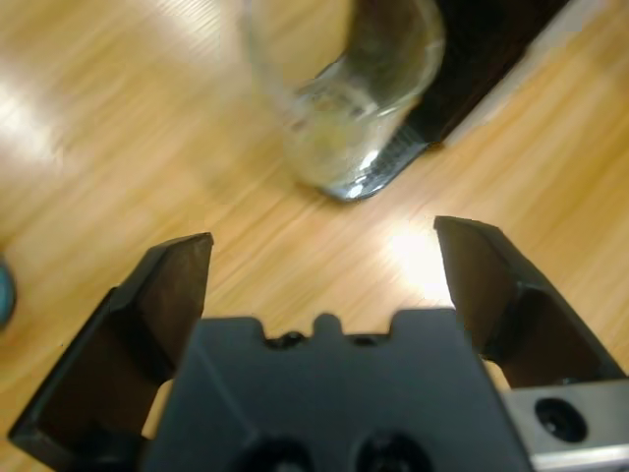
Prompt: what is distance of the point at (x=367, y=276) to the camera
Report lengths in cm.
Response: 20.4 cm

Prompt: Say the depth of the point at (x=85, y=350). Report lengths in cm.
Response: 6.2 cm

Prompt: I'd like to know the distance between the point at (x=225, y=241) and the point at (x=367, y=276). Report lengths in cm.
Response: 10.0 cm

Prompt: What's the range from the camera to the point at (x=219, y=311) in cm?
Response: 19.4 cm

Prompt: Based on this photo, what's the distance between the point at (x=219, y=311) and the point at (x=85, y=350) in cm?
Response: 13.4 cm

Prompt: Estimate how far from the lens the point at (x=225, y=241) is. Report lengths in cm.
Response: 19.8 cm

